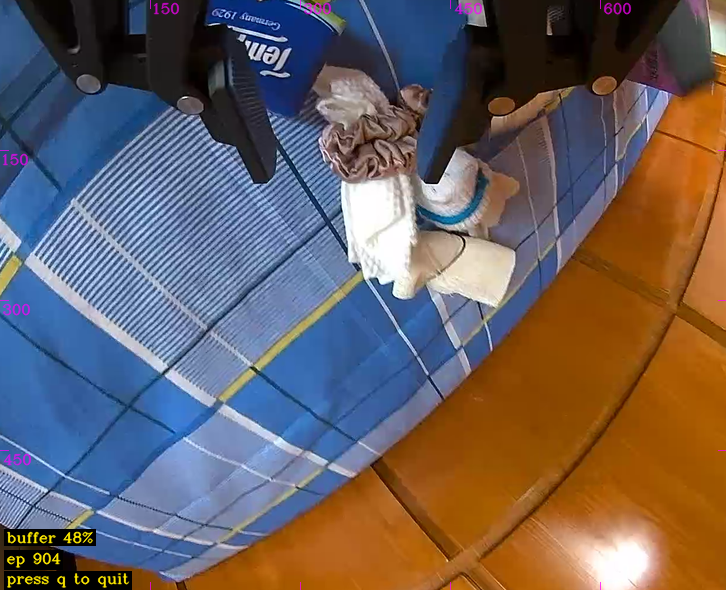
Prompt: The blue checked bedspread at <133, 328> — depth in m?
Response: 0.167

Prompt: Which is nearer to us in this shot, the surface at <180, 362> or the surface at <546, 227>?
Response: surface at <180, 362>

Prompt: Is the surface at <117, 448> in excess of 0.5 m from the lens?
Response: No.

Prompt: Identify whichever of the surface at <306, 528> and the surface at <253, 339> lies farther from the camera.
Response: surface at <306, 528>

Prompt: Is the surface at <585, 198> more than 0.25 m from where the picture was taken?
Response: Yes.

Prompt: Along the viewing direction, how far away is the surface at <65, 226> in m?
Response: 0.122

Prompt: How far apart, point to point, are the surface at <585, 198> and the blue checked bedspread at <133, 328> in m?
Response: 0.465

